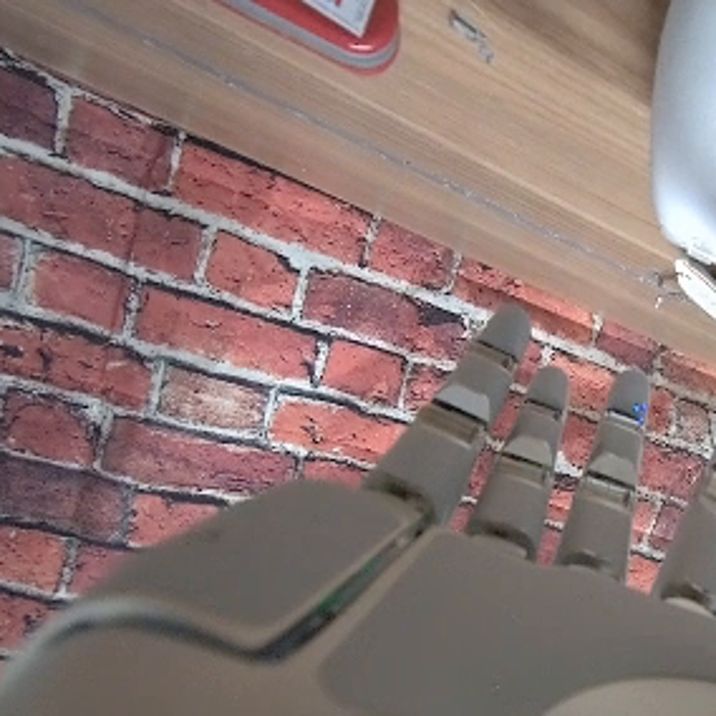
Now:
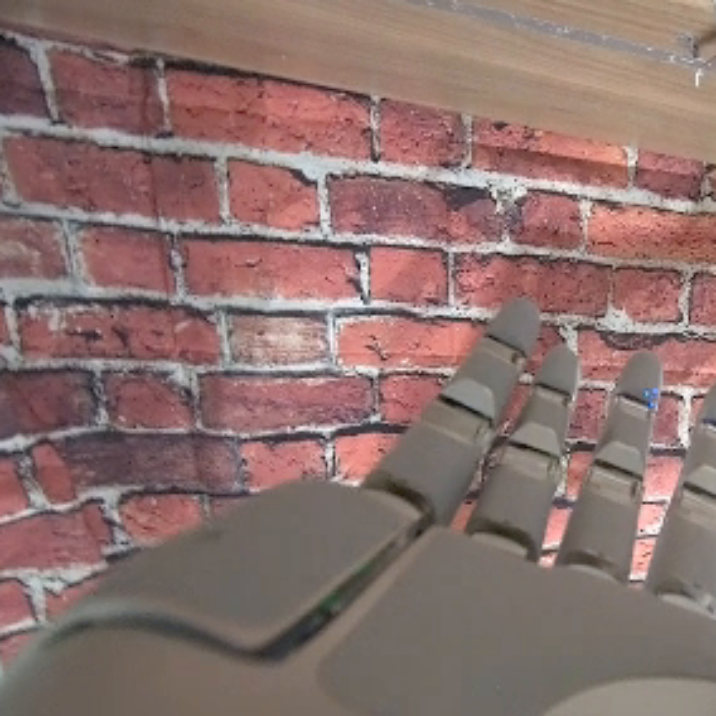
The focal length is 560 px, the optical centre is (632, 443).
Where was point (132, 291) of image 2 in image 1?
[73, 319]
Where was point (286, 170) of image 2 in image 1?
[273, 253]
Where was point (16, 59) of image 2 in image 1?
[39, 94]
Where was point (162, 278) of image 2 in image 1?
[111, 316]
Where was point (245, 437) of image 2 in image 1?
[143, 488]
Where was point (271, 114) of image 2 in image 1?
[274, 204]
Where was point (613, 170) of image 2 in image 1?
[579, 328]
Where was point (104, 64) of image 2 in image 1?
[127, 121]
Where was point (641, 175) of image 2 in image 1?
[602, 339]
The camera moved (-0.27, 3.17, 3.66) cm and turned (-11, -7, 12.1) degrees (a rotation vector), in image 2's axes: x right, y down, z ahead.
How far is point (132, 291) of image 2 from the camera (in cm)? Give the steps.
In image 1: (73, 319)
Lens distortion: small, but non-square pixels can throw off triangulation
Depth by eye ~ 58.7 cm
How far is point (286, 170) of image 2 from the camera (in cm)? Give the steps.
In image 1: (273, 253)
Lens distortion: small, but non-square pixels can throw off triangulation
Depth by eye ~ 58.0 cm
